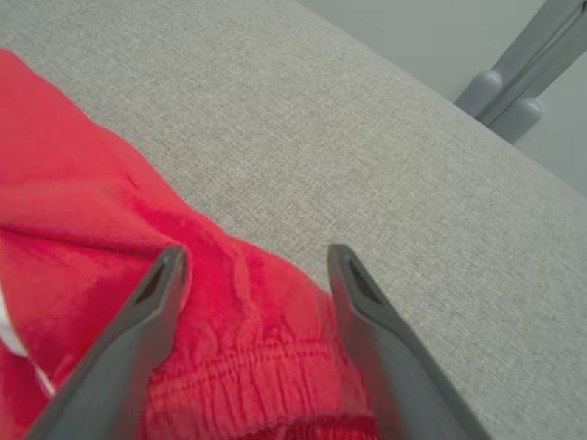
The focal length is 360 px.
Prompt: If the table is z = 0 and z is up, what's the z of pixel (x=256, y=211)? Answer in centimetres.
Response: 0.0

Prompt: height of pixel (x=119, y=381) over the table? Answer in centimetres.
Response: 7.3

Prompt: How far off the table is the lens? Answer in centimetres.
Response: 14.9

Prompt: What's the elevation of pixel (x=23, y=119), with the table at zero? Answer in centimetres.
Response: 3.5

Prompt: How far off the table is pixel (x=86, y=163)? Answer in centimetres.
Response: 3.5

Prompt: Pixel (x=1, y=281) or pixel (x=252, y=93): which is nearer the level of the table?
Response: pixel (x=252, y=93)

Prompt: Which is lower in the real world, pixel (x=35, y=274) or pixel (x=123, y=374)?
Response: pixel (x=35, y=274)

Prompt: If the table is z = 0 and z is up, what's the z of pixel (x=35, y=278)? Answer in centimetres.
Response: 3.8

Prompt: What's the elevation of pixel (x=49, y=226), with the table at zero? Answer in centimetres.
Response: 4.0

